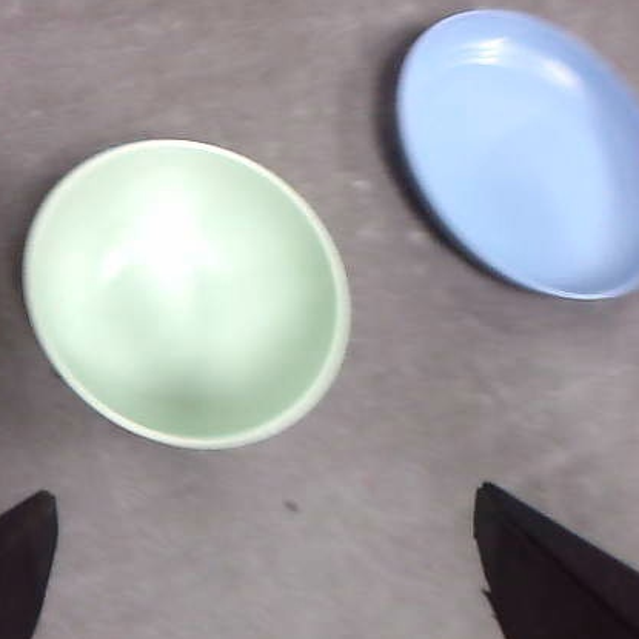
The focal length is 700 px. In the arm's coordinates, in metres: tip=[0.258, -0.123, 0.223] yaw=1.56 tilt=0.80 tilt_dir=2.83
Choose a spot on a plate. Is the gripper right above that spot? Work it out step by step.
Plate: pixel (535, 153)
Where the gripper would land: (135, 586)
Offset right in the image ~ 0.239 m
Offset up in the image ~ 0.271 m
Image right, in the arm's axes = (cos(yaw), sin(yaw)) = (cos(1.56), sin(1.56)) = (0.011, 1.000)
Image up, in the arm's axes = (-sin(yaw), cos(yaw)) = (-1.000, 0.011)
Move = offset right * image right + offset up * image up = 0.239 * (0.011, 1.000) + 0.271 * (-1.000, 0.011) = (-0.268, 0.242) m
New position = tip + move = (0.258, -0.123) + (-0.268, 0.242) = (-0.010, 0.119) m
Length of the move = sqrt((-0.268)**2 + 0.242**2) = 0.361 m
Lined up (within 0.02 m)? 0.361 >= 0.02, so no
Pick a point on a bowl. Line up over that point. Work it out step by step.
Bowl: pixel (184, 291)
Where the gripper would land: (135, 586)
Offset right in the image ~ 0.013 m
Offset up in the image ~ 0.138 m
Image right, in the arm's axes = (cos(yaw), sin(yaw)) = (cos(1.56), sin(1.56)) = (0.011, 1.000)
Image up, in the arm's axes = (-sin(yaw), cos(yaw)) = (-1.000, 0.011)
Move = offset right * image right + offset up * image up = 0.013 * (0.011, 1.000) + 0.138 * (-1.000, 0.011) = (-0.138, 0.015) m
New position = tip + move = (0.258, -0.123) + (-0.138, 0.015) = (0.120, -0.108) m
Length of the move = sqrt((-0.138)**2 + 0.015**2) = 0.139 m
Lined up before moving (within 0.02 m)? 0.139 >= 0.02, so no
